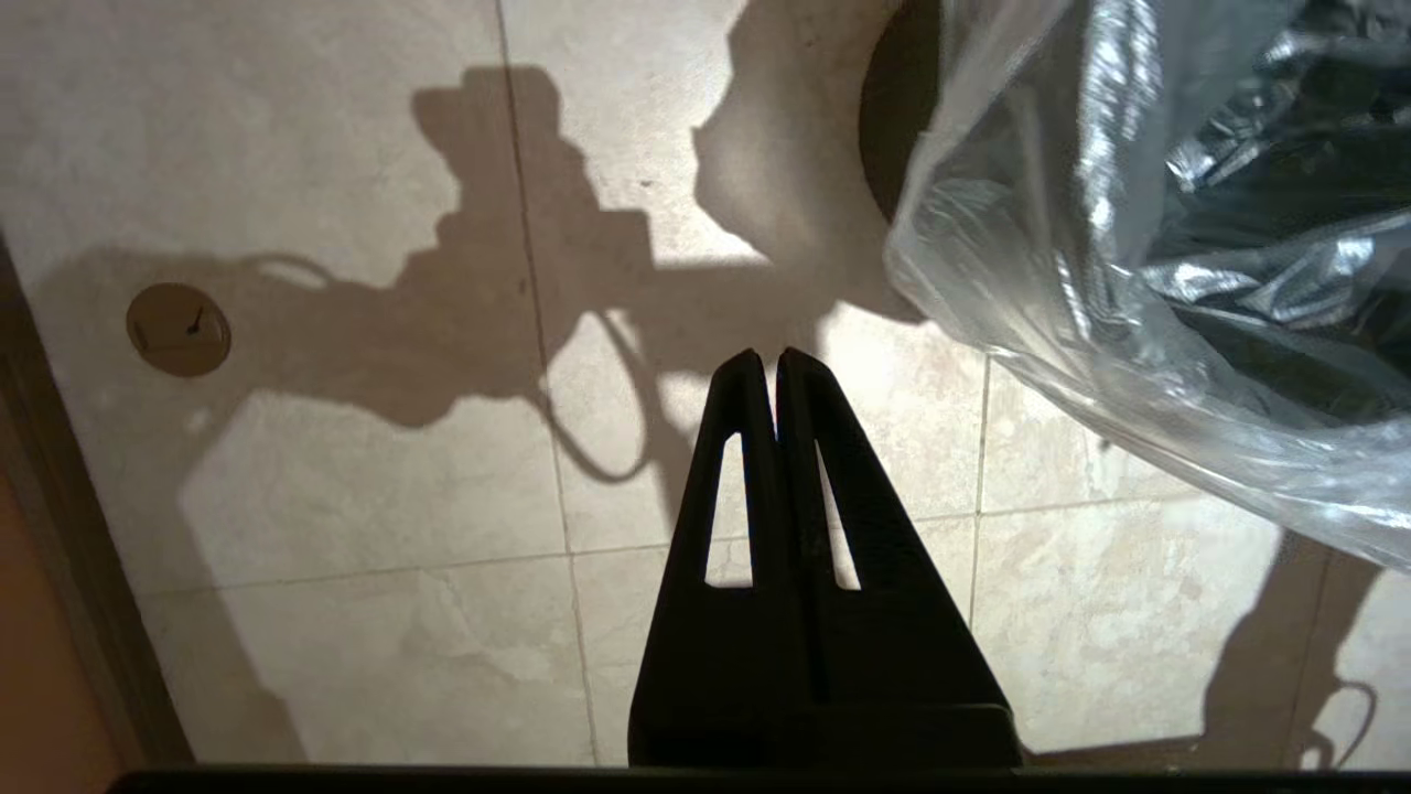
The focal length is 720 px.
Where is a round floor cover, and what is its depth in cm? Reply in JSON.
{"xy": [178, 329], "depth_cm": 44.5}
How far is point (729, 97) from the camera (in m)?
0.44
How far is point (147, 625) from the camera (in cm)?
50.3
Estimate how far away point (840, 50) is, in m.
0.43
